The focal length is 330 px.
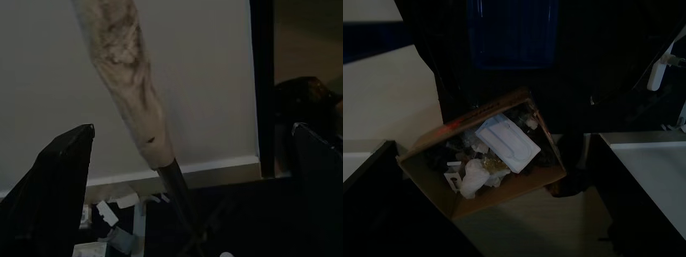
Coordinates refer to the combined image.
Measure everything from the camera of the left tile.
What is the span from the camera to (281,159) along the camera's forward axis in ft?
2.60

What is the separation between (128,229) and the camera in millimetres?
766

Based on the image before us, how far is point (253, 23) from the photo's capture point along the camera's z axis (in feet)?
1.47

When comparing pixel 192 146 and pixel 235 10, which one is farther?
pixel 192 146

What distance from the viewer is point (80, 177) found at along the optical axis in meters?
0.10

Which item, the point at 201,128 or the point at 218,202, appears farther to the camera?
the point at 218,202

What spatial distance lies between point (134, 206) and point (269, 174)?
324 millimetres

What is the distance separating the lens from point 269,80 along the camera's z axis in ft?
1.73

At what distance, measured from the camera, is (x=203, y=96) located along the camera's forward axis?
0.56 metres

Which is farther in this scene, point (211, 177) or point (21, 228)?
point (211, 177)

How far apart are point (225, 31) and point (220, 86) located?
0.11 metres

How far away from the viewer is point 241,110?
1.949 feet

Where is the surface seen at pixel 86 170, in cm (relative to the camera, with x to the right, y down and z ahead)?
(-2.7, 1.3, 10.5)

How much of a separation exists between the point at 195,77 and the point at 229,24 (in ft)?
0.36

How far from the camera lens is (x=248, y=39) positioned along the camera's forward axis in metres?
0.47

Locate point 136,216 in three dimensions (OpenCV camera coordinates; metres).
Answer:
(-0.080, 0.202, 0.781)

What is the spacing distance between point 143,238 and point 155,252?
42 mm
